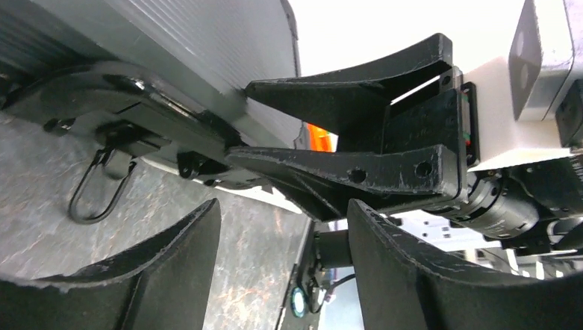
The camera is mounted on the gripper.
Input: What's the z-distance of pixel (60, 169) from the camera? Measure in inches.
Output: 7.5 inches
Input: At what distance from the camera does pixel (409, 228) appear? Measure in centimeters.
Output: 49.2 centimeters
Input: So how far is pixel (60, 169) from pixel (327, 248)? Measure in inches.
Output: 16.8 inches
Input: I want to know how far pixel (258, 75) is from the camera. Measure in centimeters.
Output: 24.6 centimeters
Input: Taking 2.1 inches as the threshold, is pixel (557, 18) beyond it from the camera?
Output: yes
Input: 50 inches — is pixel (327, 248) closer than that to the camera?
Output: yes
